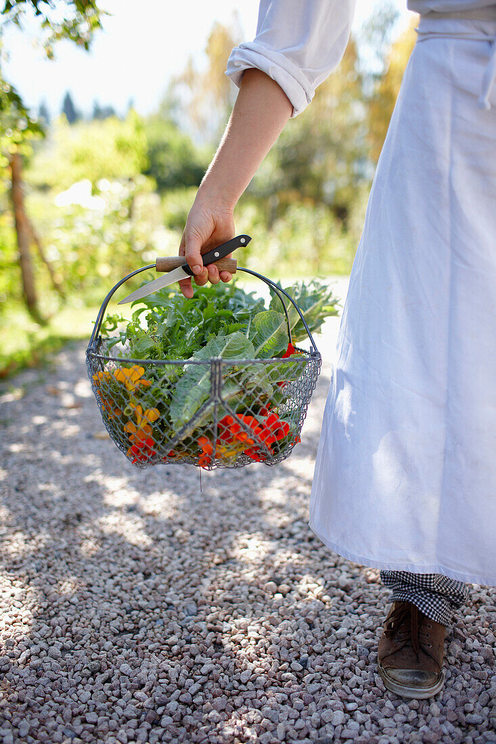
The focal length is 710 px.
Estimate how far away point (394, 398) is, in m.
0.929
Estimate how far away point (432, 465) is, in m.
0.932
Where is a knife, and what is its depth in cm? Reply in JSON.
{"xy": [186, 269], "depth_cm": 98.4}
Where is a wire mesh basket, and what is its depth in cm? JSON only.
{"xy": [202, 401], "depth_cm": 91.3}
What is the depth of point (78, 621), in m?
1.238
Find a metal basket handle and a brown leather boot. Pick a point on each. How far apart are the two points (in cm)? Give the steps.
Metal basket handle: at (260, 276), depth ≈ 104.9 cm
Brown leather boot: at (411, 653), depth ≈ 108.3 cm
Difference across the image ≈ 61.6 cm
Depth difference = 108.3 - 104.9 = 3.4 cm
Straight-line distance = √(difference across the image² + depth difference²) = √(61.6² + 3.4²) = 61.7 cm
